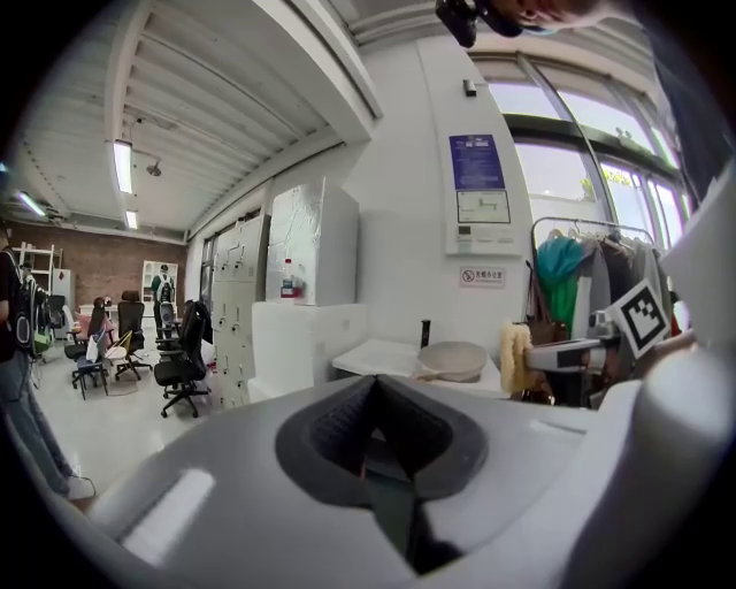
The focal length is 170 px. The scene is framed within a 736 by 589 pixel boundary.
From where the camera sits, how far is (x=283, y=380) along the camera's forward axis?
2.505 ft

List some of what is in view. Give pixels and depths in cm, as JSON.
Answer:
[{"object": "pan", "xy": [452, 359], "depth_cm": 77.1}]

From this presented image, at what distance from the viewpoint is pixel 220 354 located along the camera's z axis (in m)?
1.243

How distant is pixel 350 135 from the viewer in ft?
3.700

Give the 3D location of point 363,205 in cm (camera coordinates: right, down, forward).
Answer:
(-5.6, -63.4, 118.1)

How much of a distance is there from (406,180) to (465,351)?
1.109m

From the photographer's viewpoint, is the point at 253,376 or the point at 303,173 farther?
the point at 303,173

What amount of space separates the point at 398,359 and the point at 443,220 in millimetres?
833

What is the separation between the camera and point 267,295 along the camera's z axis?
955mm

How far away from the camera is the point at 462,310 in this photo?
907 mm

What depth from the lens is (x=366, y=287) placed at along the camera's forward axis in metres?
1.149

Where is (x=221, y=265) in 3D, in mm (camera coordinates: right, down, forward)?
(-1330, -242, 1245)

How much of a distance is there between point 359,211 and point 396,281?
592 mm

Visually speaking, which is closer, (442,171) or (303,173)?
(442,171)

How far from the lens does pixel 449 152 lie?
0.897 metres

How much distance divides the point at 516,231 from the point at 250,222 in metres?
1.710

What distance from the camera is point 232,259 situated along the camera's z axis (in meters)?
1.141
